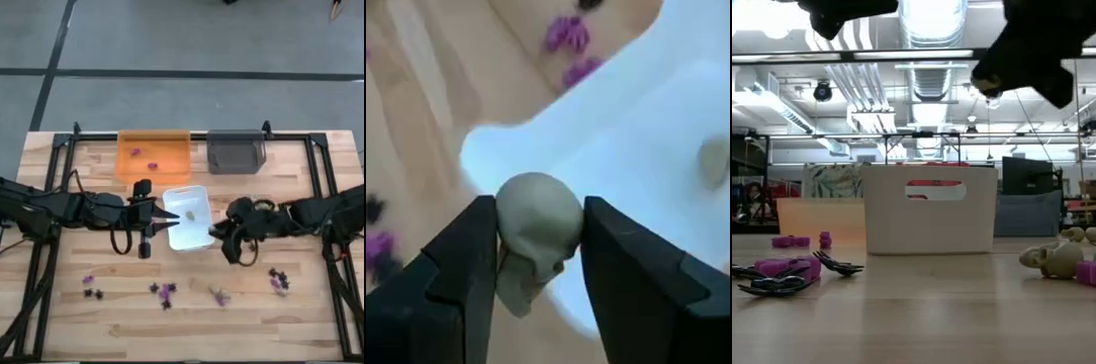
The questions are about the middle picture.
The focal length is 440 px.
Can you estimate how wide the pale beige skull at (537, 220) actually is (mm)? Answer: 17 mm
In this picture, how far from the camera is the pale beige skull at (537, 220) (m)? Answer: 0.097 m
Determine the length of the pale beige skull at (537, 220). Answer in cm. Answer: 3.0 cm
